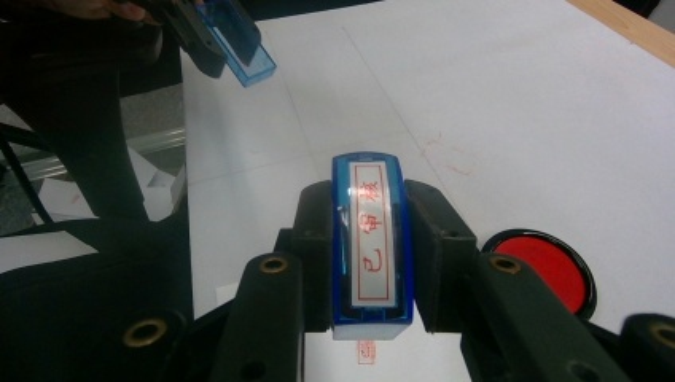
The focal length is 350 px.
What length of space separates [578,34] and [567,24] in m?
0.022

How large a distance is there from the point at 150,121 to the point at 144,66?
1.111 m

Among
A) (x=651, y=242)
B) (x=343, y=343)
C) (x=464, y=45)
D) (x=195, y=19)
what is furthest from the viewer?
(x=464, y=45)

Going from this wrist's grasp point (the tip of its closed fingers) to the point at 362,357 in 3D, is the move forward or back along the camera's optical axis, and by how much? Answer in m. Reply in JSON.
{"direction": "forward", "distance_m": 0.091}

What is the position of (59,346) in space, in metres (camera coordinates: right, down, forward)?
(-0.173, 0.097, 0.215)

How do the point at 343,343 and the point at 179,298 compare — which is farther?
the point at 179,298

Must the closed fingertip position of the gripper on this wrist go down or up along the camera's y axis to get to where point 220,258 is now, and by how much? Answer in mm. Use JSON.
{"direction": "down", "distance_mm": 42}

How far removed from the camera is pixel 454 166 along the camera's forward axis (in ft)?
0.950

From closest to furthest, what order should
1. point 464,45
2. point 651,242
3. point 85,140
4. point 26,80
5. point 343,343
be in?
1. point 343,343
2. point 651,242
3. point 26,80
4. point 85,140
5. point 464,45

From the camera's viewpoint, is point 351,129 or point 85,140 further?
point 85,140

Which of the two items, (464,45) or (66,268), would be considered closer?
(66,268)

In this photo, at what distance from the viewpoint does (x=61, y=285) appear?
238 millimetres

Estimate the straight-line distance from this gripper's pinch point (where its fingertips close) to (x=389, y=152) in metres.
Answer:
0.198

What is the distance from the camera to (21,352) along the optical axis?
0.205m

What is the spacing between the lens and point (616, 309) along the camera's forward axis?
21.4cm

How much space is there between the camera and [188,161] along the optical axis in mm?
304

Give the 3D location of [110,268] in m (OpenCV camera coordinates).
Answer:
(-0.176, 0.060, 0.267)

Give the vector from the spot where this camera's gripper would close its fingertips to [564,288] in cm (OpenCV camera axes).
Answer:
(13.1, 5.4, 9.9)

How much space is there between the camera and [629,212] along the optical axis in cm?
25.7

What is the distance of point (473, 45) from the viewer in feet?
1.302

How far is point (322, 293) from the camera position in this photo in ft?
0.239

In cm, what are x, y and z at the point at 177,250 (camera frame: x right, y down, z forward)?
(-13.6, 5.2, 29.5)

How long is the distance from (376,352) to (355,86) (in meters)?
0.255

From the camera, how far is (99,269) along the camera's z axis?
0.856ft

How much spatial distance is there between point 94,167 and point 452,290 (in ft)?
1.462

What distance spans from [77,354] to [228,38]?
0.706ft

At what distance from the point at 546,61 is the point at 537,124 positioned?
4.27 inches
